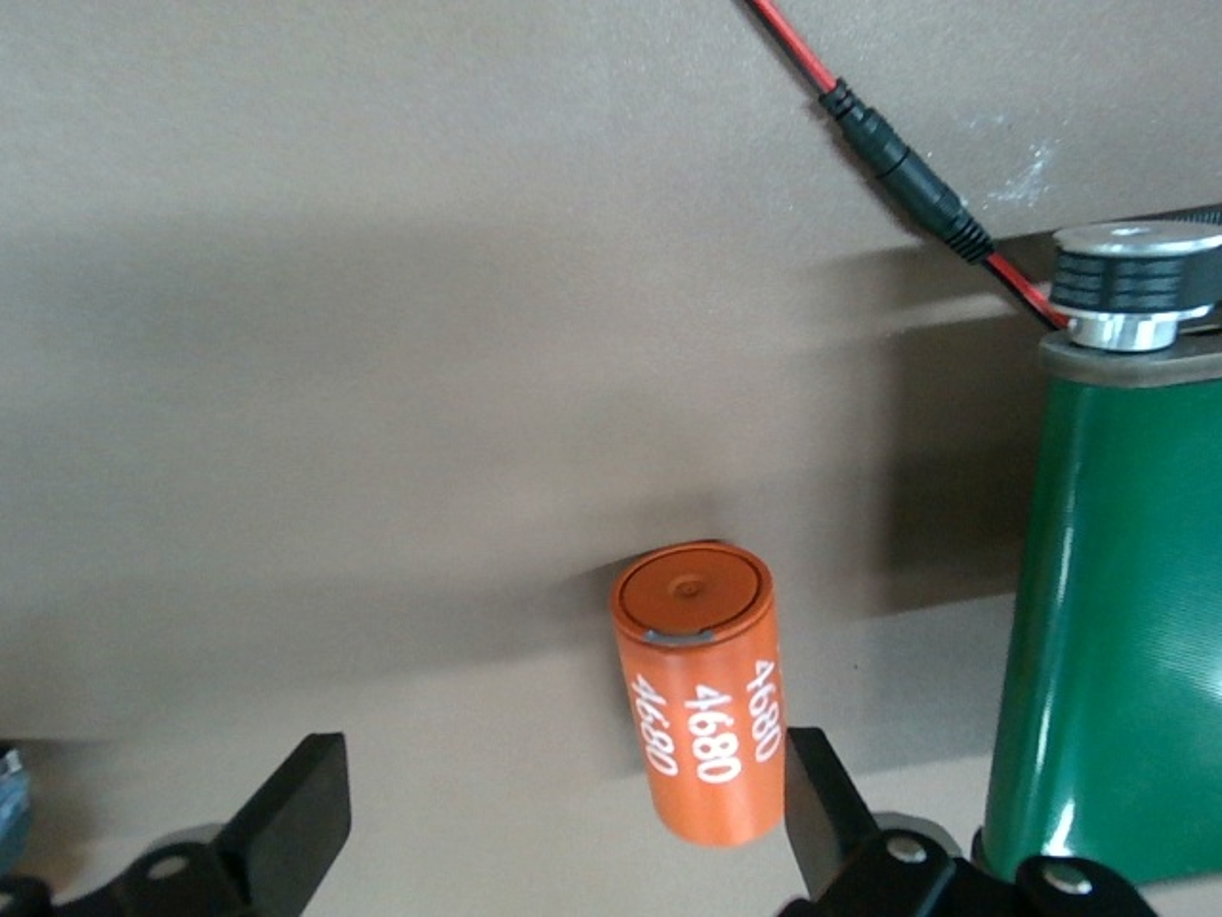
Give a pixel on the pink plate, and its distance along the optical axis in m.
not in this picture
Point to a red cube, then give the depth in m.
can't see any red cube
